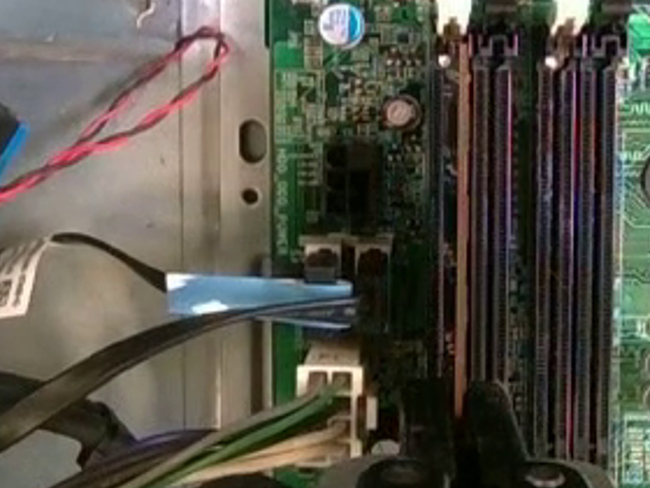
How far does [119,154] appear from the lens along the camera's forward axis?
19.7cm

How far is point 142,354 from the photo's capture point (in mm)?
160

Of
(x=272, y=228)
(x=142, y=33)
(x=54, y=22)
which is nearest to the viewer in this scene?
(x=54, y=22)

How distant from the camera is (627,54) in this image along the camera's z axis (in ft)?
0.575

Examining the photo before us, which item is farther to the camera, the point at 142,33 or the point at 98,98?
the point at 98,98

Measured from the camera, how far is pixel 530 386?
183 mm

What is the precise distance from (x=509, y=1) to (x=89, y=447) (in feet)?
0.386

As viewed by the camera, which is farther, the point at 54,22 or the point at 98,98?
the point at 98,98

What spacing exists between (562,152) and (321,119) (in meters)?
0.048

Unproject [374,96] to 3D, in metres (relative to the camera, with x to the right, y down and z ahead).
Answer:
(0.010, -0.029, 0.180)

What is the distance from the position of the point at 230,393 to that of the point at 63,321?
3.9cm

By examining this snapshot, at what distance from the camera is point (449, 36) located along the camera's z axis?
0.537 ft

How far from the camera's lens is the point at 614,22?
0.160 metres

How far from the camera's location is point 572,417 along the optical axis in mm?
184

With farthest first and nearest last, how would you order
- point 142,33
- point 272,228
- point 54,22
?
point 272,228
point 142,33
point 54,22

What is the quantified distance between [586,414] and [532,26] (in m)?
0.077

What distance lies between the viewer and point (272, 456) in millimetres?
154

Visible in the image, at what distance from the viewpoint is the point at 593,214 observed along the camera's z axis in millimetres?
176

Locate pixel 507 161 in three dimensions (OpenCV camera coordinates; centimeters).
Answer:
(3.5, -1.6, 17.5)

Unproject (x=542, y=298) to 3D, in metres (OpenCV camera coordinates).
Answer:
(0.043, 0.010, 0.180)

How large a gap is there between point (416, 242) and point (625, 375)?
5.1 centimetres

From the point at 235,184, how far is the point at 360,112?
0.107 feet
